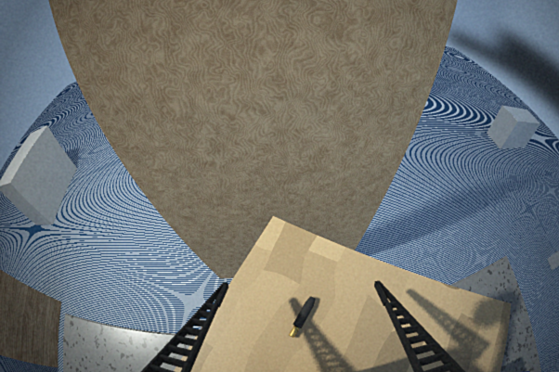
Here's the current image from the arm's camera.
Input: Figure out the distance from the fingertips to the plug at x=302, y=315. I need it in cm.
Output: about 5.2 cm
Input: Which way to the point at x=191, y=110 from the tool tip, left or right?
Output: left
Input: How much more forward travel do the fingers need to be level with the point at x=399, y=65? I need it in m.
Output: about 0.210 m
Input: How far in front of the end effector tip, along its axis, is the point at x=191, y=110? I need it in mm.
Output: about 203 mm
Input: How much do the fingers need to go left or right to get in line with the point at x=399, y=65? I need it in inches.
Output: right: 6.2 in
